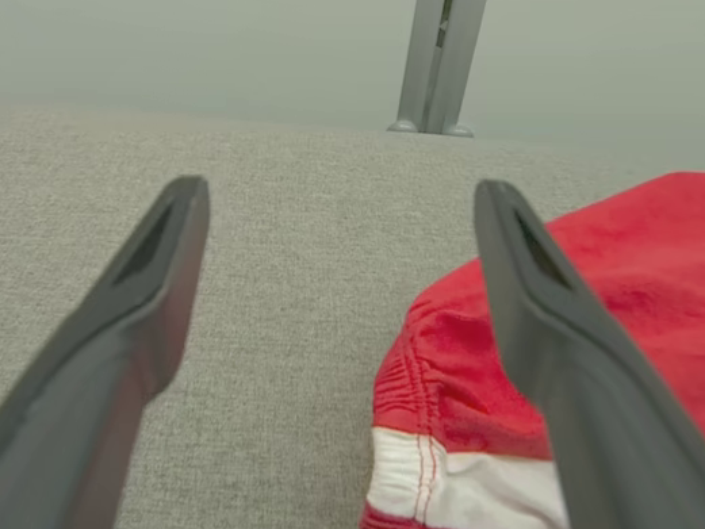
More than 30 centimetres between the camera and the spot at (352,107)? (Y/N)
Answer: Y
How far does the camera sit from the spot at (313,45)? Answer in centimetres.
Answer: 74.3 centimetres
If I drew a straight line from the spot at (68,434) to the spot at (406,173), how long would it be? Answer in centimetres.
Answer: 36.6 centimetres
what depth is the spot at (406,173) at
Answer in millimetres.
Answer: 419 millimetres
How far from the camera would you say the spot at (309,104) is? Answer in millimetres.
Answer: 786 millimetres
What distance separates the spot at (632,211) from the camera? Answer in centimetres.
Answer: 28.1 centimetres
